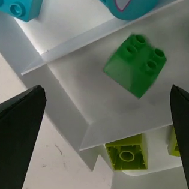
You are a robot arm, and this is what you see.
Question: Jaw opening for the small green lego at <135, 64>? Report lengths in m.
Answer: 0.031 metres wide.

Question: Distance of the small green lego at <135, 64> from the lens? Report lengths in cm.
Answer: The small green lego at <135, 64> sits about 14.8 centimetres away.

